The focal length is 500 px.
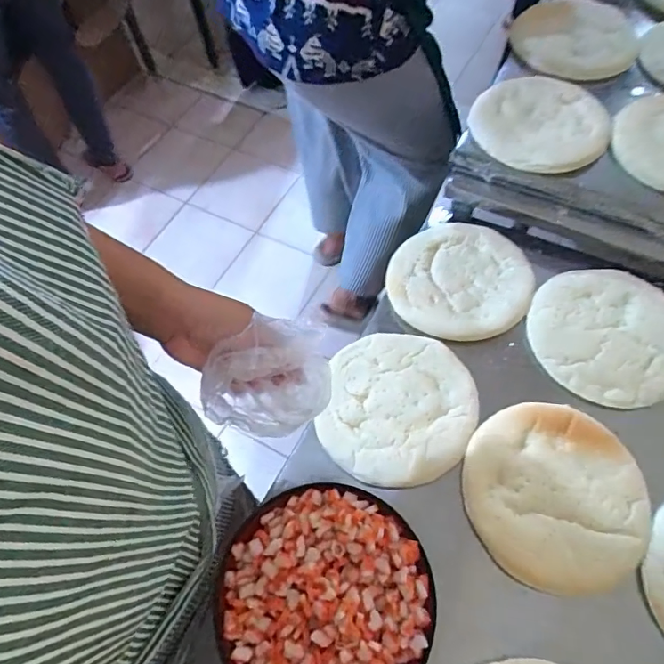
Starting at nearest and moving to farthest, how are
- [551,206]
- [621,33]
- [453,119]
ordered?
[551,206] < [621,33] < [453,119]

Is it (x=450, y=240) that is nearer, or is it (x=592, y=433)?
(x=592, y=433)

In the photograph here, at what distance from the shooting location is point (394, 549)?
0.528 metres

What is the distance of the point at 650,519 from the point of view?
1.816 ft

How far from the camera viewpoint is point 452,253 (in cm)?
75.0

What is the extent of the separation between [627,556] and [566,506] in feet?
0.244

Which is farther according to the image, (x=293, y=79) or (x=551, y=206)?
(x=293, y=79)

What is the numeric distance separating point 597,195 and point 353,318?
730 mm

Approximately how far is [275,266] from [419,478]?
124.8cm

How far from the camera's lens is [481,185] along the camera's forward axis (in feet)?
2.538

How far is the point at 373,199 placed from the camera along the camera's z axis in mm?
1227

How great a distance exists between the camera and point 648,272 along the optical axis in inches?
28.38

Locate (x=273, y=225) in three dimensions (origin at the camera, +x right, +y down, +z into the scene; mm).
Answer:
(-198, -361, 1713)

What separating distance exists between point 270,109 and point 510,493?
1.851m

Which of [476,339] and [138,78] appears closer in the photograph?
[476,339]

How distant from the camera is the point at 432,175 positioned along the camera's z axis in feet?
3.710

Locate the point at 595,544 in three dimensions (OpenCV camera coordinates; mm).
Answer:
(282, 227, 539)

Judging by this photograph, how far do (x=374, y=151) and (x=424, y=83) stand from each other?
8.50 inches

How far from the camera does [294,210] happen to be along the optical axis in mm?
1714

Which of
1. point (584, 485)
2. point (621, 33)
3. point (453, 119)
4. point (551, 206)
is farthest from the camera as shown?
point (453, 119)

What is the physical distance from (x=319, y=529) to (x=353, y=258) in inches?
39.71

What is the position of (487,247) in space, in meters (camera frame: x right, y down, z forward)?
(0.231, -0.125, 0.750)

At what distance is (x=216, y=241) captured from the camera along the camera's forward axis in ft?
5.855
